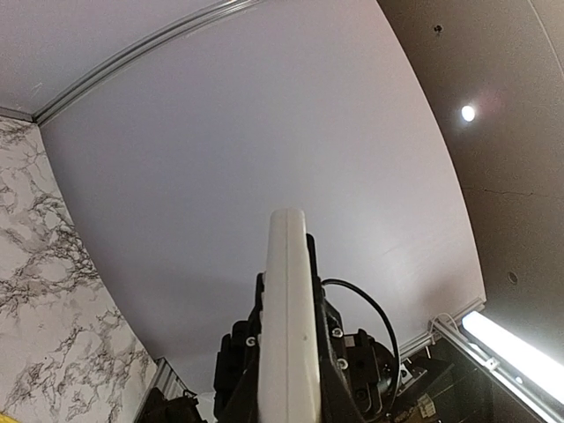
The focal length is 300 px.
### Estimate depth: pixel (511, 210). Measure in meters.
1.734 m

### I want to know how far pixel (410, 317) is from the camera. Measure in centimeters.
75.2 cm

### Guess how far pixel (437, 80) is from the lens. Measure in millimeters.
1987 mm

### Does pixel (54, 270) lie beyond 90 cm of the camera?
no

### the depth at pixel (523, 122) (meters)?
1.365 m

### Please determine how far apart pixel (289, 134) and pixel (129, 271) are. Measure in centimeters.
51.3 cm

